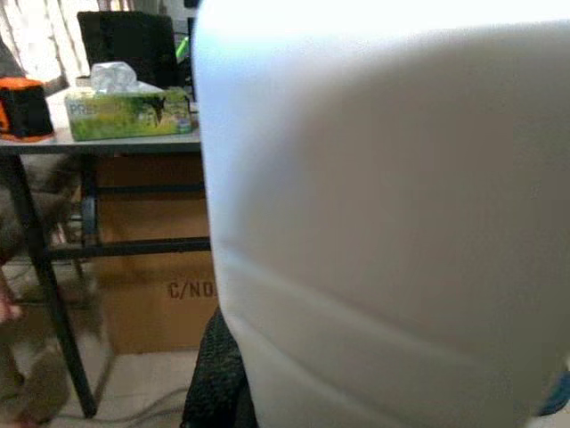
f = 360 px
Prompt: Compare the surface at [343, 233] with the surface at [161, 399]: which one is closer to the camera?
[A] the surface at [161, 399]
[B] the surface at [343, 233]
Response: [B]

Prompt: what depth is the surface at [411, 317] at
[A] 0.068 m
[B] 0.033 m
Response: [A]

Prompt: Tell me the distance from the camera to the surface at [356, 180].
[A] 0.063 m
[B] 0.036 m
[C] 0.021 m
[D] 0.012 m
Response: [A]

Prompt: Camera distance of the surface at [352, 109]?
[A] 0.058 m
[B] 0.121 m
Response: [A]

